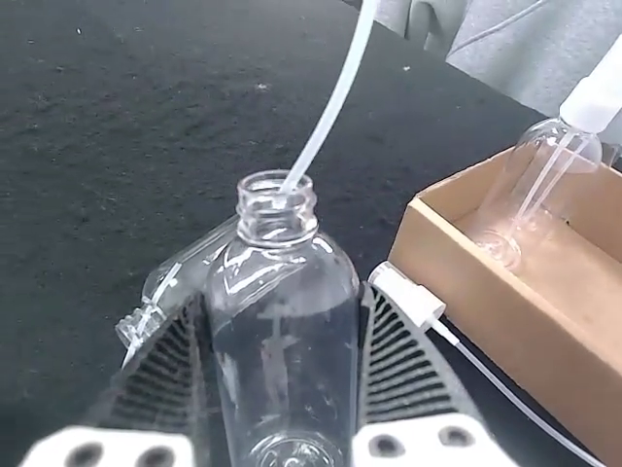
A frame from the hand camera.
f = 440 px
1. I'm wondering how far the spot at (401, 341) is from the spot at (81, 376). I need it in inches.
Straight line: 6.8 in.
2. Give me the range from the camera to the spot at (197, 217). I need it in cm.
Depth: 28.9 cm.
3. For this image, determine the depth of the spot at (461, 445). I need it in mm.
76 mm.
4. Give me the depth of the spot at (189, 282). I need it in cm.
About 21.2 cm from the camera.
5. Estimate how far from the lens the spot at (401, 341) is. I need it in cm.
About 10.5 cm.
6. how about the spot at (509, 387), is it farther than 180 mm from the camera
yes
